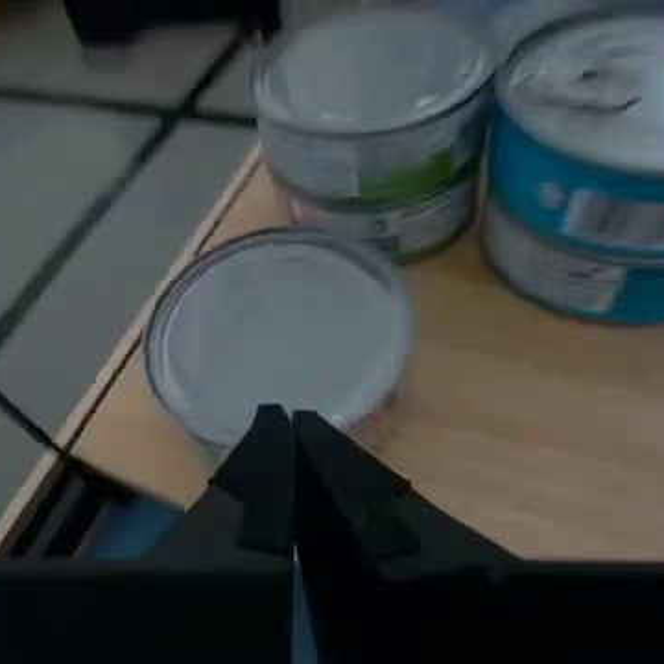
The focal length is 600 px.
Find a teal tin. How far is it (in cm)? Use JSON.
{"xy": [639, 157], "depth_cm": 15.8}
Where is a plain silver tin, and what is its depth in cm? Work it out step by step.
Pixel: (281, 342)
Endpoints: (144, 354), (414, 313)
Span in pixels = sqrt((414 - 144)^2 + (354 - 313)^2) = 273 px
Physical span: about 8.6 cm
Depth = focal length * physical span / span in pixels = 600 * 8.6 / 273 = 18.9 cm
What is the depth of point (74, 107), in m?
2.108
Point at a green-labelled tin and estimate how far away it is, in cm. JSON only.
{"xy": [371, 120], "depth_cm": 19.1}
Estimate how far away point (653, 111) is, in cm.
17.0
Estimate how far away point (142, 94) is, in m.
2.062
